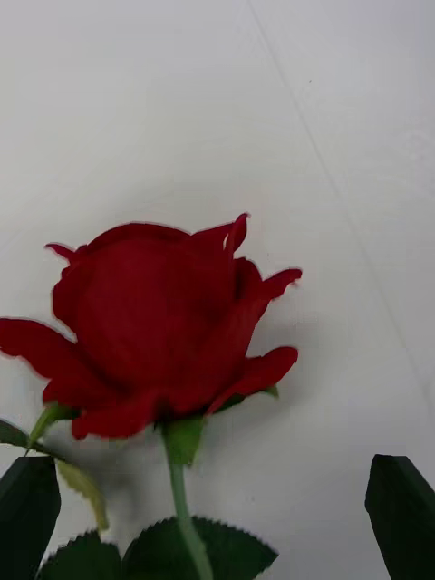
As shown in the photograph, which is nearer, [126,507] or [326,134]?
[126,507]

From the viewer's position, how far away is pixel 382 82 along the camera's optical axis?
7.80 inches

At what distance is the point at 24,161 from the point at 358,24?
20.1cm

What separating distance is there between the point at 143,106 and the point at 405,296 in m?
0.160

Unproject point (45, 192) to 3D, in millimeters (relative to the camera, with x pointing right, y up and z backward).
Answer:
(-78, 45, -162)

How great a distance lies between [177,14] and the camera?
0.190m

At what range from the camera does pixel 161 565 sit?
0.132 meters

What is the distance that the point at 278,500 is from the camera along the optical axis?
0.148 meters

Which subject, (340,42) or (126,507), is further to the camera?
(340,42)

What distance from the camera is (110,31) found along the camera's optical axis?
0.183 m

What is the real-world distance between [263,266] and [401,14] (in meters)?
0.183

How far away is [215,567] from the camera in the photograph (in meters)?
0.138

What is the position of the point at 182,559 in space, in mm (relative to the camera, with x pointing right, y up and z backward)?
(-13, -103, -134)

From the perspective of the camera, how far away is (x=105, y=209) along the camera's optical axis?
164 millimetres

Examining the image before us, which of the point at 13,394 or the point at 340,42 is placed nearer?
the point at 13,394

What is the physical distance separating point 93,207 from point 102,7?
0.372 feet

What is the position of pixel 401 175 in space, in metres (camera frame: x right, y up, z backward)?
(0.098, 0.061, -0.187)

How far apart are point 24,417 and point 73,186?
103 millimetres

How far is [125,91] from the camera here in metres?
0.177

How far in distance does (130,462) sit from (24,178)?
13.4cm

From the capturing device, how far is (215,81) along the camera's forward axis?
0.606 ft
